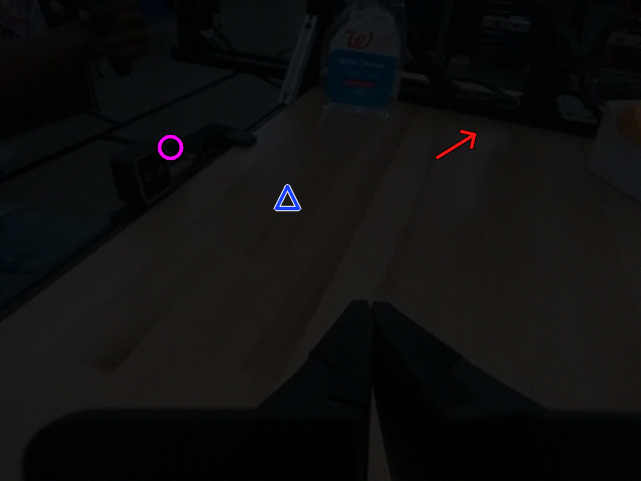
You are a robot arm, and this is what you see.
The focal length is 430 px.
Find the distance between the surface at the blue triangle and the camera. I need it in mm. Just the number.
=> 430
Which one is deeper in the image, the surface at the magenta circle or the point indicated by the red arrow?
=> point indicated by the red arrow
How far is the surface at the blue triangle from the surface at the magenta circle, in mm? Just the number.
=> 120
